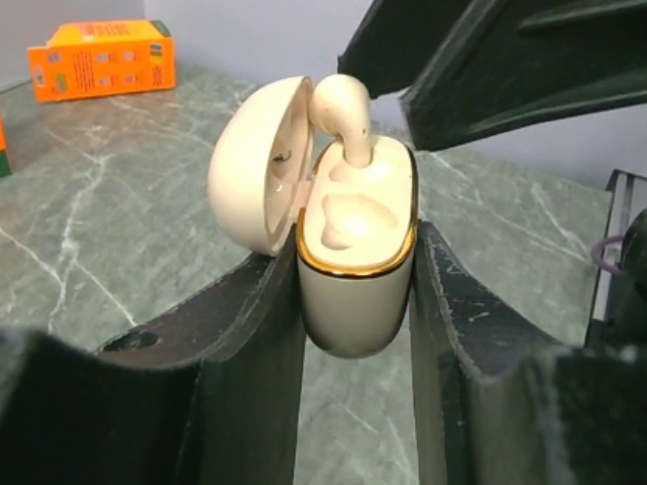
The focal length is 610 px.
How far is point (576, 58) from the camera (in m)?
0.148
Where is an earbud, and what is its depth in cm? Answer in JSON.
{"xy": [339, 101], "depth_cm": 13.8}
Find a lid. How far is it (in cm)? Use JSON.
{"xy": [260, 157], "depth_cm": 10.7}
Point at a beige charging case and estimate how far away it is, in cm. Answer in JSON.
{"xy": [353, 215], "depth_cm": 12.0}
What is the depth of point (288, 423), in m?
0.114
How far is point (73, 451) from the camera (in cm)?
4.3
